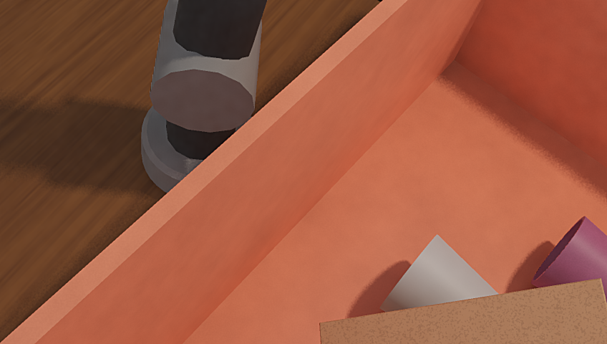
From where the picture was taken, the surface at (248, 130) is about 380 mm away.
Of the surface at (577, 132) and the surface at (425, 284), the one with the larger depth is the surface at (577, 132).
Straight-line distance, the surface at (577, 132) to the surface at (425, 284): 246 mm.
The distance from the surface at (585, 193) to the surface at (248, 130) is 395 mm.
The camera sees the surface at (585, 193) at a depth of 668 mm.
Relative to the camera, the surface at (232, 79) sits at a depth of 481 mm.
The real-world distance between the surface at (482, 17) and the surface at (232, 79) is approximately 282 mm.
